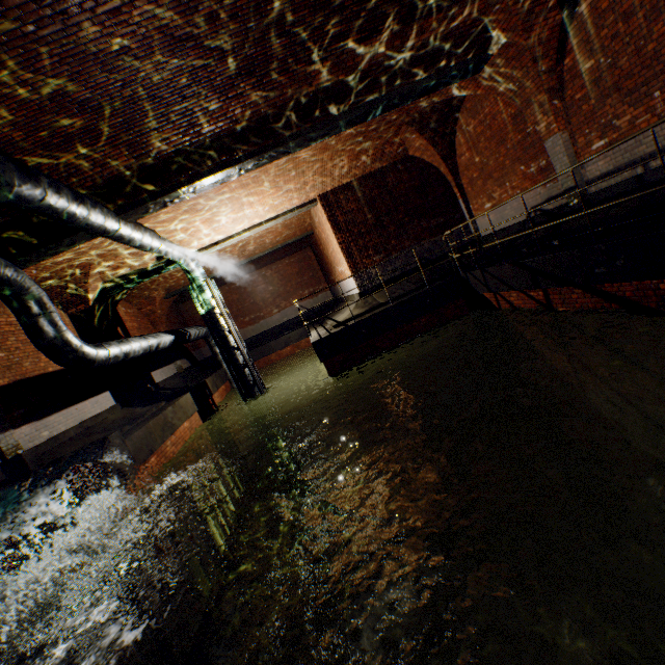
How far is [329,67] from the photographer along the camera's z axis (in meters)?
5.85

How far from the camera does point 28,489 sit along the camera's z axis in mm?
6480

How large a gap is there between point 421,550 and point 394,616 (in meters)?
1.48

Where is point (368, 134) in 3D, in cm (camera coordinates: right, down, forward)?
(103, -568, 955)

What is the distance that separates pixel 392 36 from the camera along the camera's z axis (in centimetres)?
583

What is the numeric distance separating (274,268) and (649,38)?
18561 mm

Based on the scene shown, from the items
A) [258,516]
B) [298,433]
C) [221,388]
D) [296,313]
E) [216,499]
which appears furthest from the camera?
[296,313]

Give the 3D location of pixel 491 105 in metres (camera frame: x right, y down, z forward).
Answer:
(4.42, -6.29, 9.22)

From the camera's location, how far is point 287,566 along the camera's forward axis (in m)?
8.84

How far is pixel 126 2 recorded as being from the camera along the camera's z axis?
11.3 feet

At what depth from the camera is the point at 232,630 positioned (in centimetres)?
722

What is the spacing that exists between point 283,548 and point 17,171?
33.4 feet

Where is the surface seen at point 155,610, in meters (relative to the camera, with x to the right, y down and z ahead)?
(-3.35, 5.25, 6.28)

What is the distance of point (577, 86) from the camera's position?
22.7 feet

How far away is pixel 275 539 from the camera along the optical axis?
9945mm

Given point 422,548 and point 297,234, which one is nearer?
point 422,548

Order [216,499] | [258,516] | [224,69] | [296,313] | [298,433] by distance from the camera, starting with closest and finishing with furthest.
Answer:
[224,69] < [216,499] < [258,516] < [298,433] < [296,313]

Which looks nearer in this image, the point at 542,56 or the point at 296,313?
the point at 542,56

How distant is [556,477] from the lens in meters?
7.63

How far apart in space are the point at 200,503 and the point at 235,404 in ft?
22.6

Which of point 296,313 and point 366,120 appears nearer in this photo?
point 366,120

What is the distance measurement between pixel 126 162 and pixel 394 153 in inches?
342

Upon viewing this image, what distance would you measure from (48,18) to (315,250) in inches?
668
